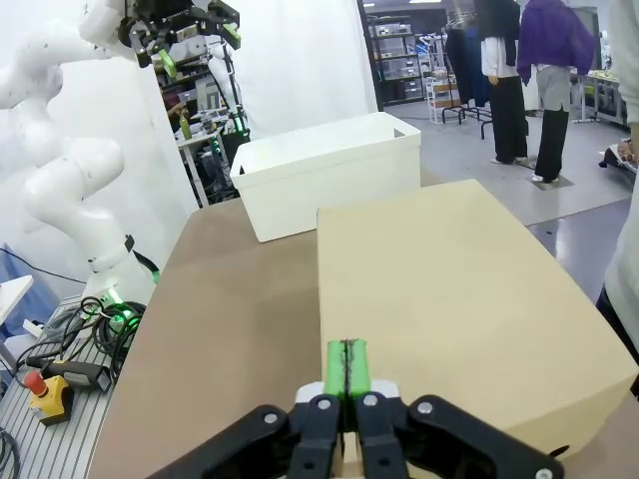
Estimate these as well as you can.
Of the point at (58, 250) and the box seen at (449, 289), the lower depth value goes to the box seen at (449, 289).
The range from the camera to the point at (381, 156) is 0.62m.
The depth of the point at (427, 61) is 5.16m.
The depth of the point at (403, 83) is 5.62m.
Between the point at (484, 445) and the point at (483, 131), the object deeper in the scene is the point at (483, 131).
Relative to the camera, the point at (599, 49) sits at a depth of 3.46m.
